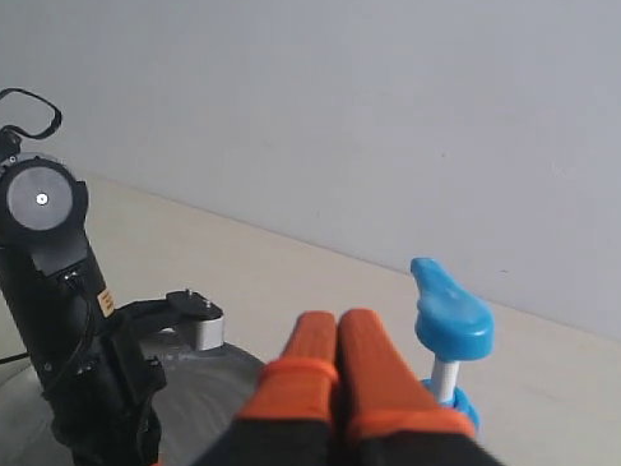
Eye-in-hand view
- camera range to the pale wall at pixel (434, 55): 678mm.
- the point at (481, 207) depth estimate: 727mm.
- distance camera to the point at (504, 327): 720mm.
- farther item, the point at (50, 291) vs the point at (21, 0): The point at (21, 0).
- farther from camera (the point at (185, 100) vs the point at (611, 451)): The point at (185, 100).
- real distance the point at (611, 451) to the pale wall at pixel (434, 55): 421mm.
- camera depth of the point at (417, 266): 279mm.
- point-to-point distance the point at (504, 327)–the point at (417, 266): 482mm.
